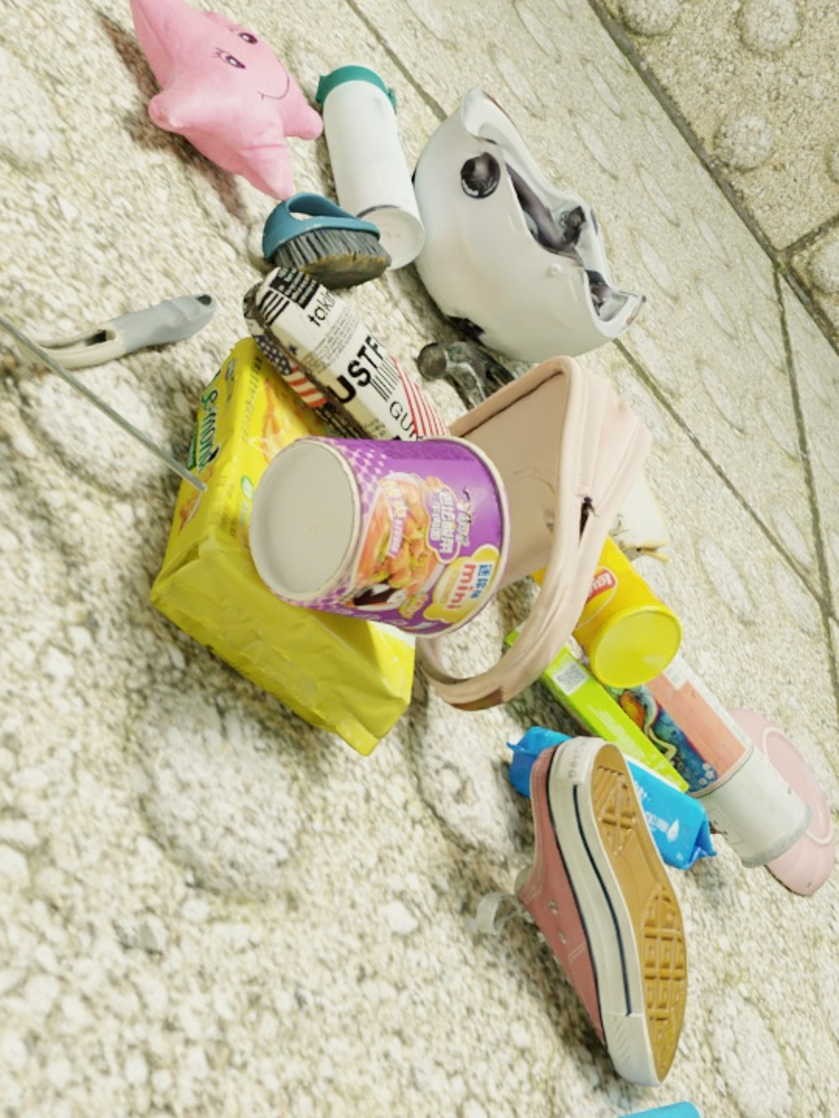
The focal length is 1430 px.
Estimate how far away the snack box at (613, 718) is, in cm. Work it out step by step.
Edges: (566, 644), (685, 791)
Real size across the line of sight ≈ 14.0 cm
Size in the image = sqrt((685 - 566)^2 + (791 - 644)^2) = 189 px
Depth = focal length * real size / size in the image = 1430 * 14.0 / 189 = 105.9 cm
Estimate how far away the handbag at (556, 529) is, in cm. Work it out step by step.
Edges: (583, 364), (440, 697)
Real size across the line of sight ≈ 24.0 cm
Size in the image = sqrt((583 - 440)^2 + (697 - 364)^2) = 362 px
Depth = focal length * real size / size in the image = 1430 * 24.0 / 362 = 94.8 cm
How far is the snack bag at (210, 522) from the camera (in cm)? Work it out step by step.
Edges: (239, 341), (368, 754)
Real size across the line of sight ≈ 25.4 cm
Size in the image = sqrt((368 - 239)^2 + (754 - 341)^2) = 433 px
Depth = focal length * real size / size in the image = 1430 * 25.4 / 433 = 83.9 cm
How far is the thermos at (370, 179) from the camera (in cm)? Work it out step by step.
Edges: (346, 65), (393, 268)
Real size across the line of sight ≈ 18.3 cm
Size in the image = sqrt((393 - 346)^2 + (268 - 65)^2) = 208 px
Depth = focal length * real size / size in the image = 1430 * 18.3 / 208 = 125.8 cm
